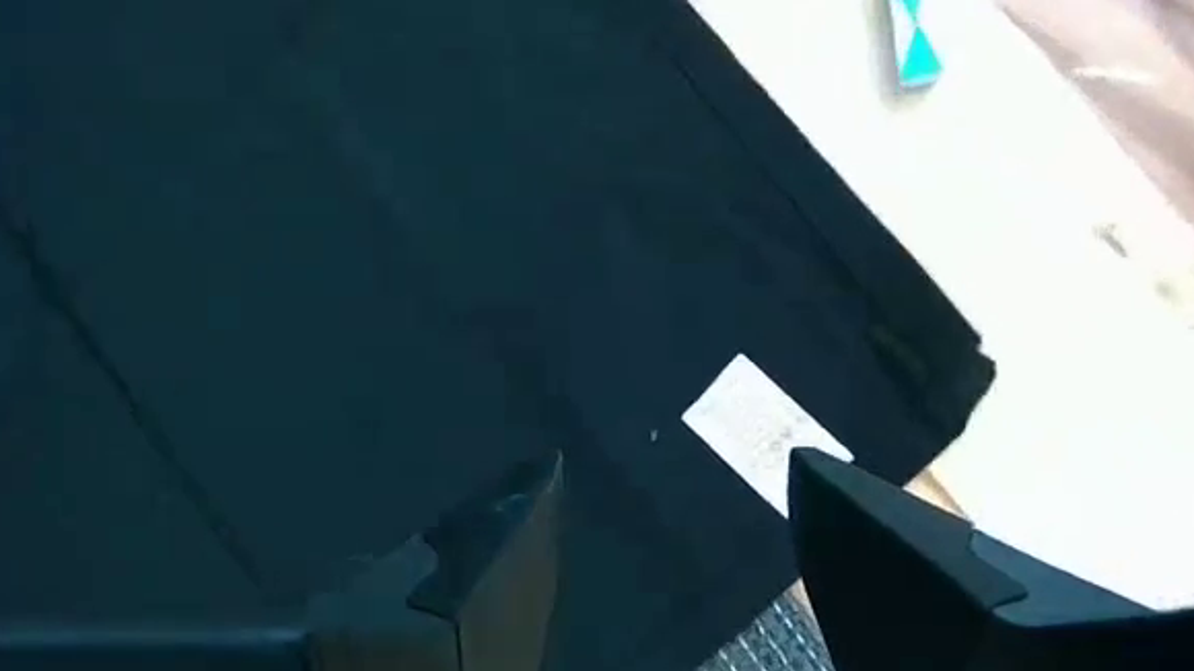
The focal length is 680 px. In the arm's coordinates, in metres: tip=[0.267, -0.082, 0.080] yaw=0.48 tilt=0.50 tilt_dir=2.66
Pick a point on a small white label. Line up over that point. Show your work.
Small white label: pixel (758, 425)
Spot straight below the gripper: (760, 450)
Offset right in the image ≈ -0.001 m
Offset up in the image ≈ 0.007 m
Image right, in the arm's axes = (cos(yaw), sin(yaw)) = (cos(0.48), sin(0.48)) = (0.887, 0.462)
Image up, in the arm's axes = (-sin(yaw), cos(yaw)) = (-0.462, 0.887)
Move = offset right × image right + offset up × image up = -0.001 × (0.887, 0.462) + 0.007 × (-0.462, 0.887) = (-0.004, 0.006) m
New position = tip + move = (0.267, -0.082) + (-0.004, 0.006) = (0.263, -0.076) m
Length of the move = √((-0.004)² + 0.006²) = 0.007 m
Lined up before moving (within 0.02 m)? 0.007 < 0.02, so yes
